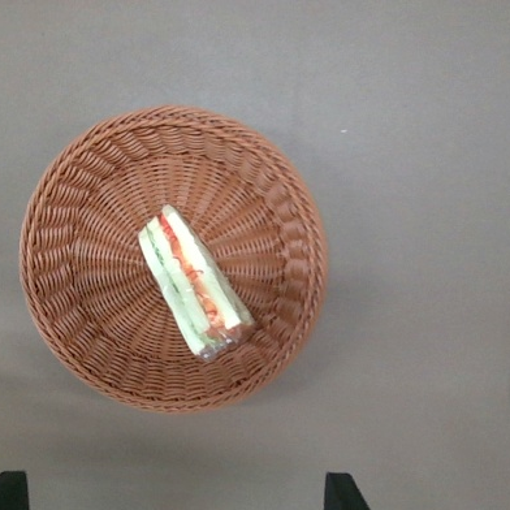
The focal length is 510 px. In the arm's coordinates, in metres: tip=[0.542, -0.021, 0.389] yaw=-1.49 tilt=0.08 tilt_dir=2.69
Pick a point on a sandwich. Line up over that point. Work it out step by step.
Sandwich: pixel (194, 282)
Spot straight below the gripper: (214, 306)
Gap right in the picture ≈ -0.018 m
Gap up in the picture ≈ 0.017 m
Picture right, in the arm's axes = (cos(yaw), sin(yaw)) = (cos(-1.49), sin(-1.49)) = (0.081, -0.997)
Picture up, in the arm's axes = (-sin(yaw), cos(yaw)) = (0.997, 0.081)
Move = gap right × picture right + gap up × picture up = -0.018 × (0.081, -0.997) + 0.017 × (0.997, 0.081) = (0.015, 0.019) m
New position = tip + move = (0.542, -0.021) + (0.015, 0.019) = (0.557, -0.002) m
Distance to move = √(0.015² + 0.019²) = 0.024 m
Lined up already (within 0.02 m)? 0.024 ≥ 0.02, so no
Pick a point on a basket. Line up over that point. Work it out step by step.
Basket: pixel (85, 247)
Spot straight below the gripper: (214, 306)
Gap right in the picture ≈ -0.136 m
Gap up in the picture ≈ 0.042 m
Picture right, in the arm's axes = (cos(yaw), sin(yaw)) = (cos(-1.49), sin(-1.49)) = (0.081, -0.997)
Picture up, in the arm's axes = (-sin(yaw), cos(yaw)) = (0.997, 0.081)
Move = gap right × picture right + gap up × picture up = -0.136 × (0.081, -0.997) + 0.042 × (0.997, 0.081) = (0.031, 0.139) m
New position = tip + move = (0.542, -0.021) + (0.031, 0.139) = (0.573, 0.118) m
Distance to move = √(0.031² + 0.139²) = 0.142 m
Lined up already (within 0.02 m)? 0.142 ≥ 0.02, so no
